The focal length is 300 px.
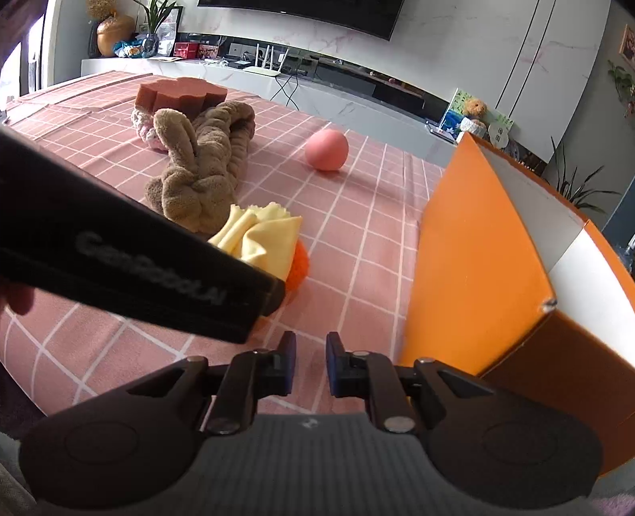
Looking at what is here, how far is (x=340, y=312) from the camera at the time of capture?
0.644 ft

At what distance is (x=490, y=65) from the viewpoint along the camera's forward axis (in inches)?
46.23

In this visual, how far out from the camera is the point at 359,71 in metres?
1.442

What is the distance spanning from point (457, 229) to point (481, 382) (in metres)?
0.129

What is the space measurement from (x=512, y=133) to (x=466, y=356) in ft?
5.906

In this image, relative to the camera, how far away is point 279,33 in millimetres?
1400

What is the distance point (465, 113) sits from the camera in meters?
1.320

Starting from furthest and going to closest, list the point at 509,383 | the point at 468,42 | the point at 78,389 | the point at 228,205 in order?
the point at 468,42 → the point at 228,205 → the point at 78,389 → the point at 509,383

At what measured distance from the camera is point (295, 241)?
16.7 cm

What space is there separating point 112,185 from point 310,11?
1.583 metres

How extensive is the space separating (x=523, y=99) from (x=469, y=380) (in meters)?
1.831

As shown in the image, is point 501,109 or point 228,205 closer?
point 228,205

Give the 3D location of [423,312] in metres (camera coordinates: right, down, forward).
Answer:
(0.066, 0.034, 0.178)

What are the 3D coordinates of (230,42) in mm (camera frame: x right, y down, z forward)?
(-543, -1371, 1487)

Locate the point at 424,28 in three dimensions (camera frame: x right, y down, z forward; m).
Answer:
(0.572, -1.226, 1.173)

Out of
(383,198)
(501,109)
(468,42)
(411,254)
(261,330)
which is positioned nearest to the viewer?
(261,330)

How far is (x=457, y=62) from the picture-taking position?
123.2 centimetres

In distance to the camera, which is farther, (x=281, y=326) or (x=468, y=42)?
(x=468, y=42)

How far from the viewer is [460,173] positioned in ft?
0.772

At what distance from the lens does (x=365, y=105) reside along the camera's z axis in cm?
134.6

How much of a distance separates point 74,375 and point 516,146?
1.919m

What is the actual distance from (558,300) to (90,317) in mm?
463

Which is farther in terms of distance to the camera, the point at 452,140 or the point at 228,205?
the point at 452,140
